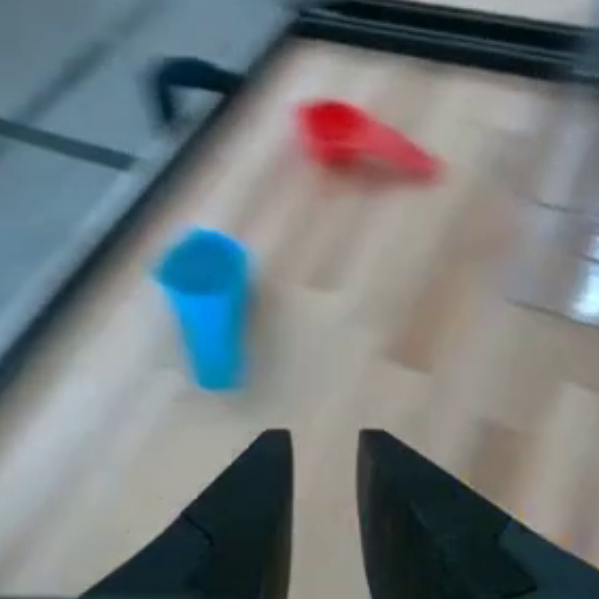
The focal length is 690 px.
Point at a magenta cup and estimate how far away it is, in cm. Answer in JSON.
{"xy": [362, 139], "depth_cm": 60.6}
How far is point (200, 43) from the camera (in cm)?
239.0
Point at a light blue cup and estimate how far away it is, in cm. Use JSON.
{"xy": [207, 306], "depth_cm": 49.7}
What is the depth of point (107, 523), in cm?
44.3
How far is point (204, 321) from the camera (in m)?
0.491
